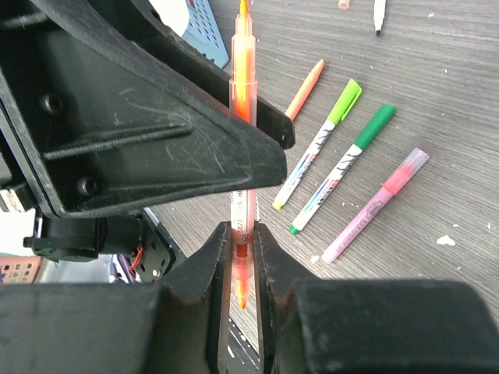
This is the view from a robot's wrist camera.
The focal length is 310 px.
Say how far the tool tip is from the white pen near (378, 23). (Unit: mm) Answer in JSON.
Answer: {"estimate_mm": 243}
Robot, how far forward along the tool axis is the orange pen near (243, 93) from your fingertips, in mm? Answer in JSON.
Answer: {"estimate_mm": 13}
